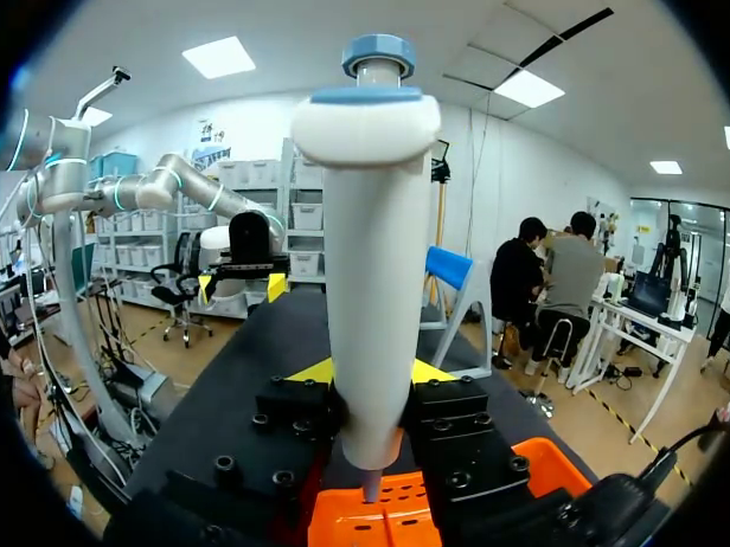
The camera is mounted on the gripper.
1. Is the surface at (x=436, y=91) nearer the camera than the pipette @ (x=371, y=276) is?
nope
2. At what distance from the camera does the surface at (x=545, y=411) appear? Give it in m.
1.131 m
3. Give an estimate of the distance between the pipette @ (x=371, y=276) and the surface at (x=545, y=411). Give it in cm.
183.3 cm
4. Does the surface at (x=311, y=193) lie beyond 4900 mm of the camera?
nope
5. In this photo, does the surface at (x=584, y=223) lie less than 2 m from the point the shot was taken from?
yep
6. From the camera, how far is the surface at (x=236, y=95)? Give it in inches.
85.5 in
